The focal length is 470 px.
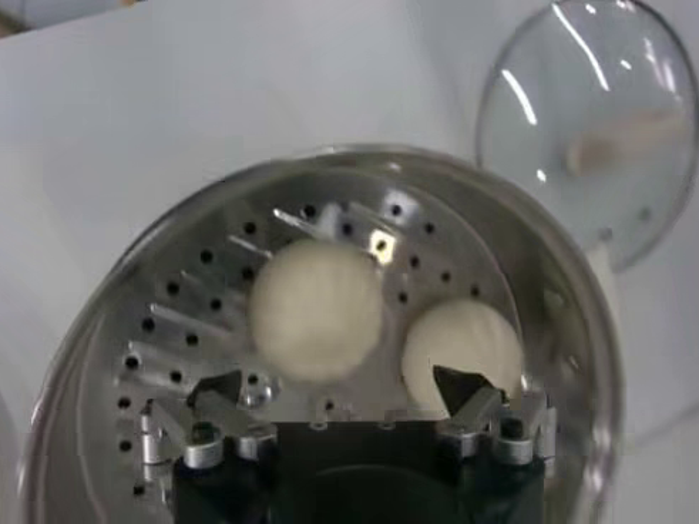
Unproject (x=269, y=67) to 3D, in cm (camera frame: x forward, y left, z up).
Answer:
(39.3, 6.8, 16.3)

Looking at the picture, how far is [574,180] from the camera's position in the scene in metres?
0.51

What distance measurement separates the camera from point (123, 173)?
363 mm

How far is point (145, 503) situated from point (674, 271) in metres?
0.60

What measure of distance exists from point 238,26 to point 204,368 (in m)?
0.28

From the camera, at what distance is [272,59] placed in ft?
1.29

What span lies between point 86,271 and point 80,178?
73mm

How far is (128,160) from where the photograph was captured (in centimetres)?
36.3

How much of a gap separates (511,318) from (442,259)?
0.215ft

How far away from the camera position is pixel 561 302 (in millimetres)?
279

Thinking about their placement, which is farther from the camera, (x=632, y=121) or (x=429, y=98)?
(x=632, y=121)

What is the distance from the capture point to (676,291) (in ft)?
1.89

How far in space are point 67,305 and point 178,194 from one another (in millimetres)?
125

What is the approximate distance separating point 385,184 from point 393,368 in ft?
0.38

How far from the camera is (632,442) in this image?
58.5 cm

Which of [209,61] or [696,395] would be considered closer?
[209,61]

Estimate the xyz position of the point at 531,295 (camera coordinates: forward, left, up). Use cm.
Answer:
(30.0, -11.3, -2.1)

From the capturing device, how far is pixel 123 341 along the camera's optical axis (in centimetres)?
23.7

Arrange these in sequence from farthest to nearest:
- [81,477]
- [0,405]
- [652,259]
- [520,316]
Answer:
[652,259], [0,405], [520,316], [81,477]

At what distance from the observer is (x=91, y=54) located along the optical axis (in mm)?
346

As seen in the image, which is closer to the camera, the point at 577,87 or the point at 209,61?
the point at 209,61

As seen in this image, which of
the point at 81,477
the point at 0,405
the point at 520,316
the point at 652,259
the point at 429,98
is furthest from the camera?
the point at 652,259

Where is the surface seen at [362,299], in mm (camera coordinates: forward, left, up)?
(241, -6, -19)
